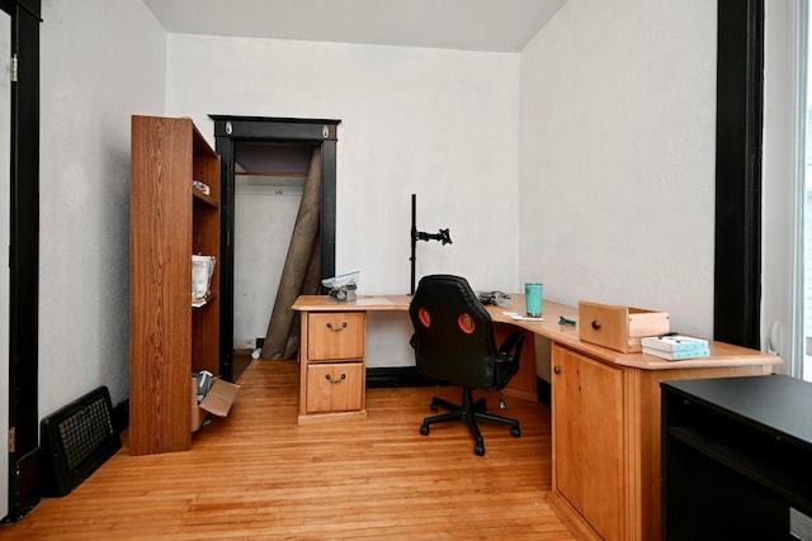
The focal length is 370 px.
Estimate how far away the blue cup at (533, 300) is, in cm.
188.1
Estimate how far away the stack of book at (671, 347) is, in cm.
112.3
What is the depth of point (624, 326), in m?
1.214
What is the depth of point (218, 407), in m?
2.146
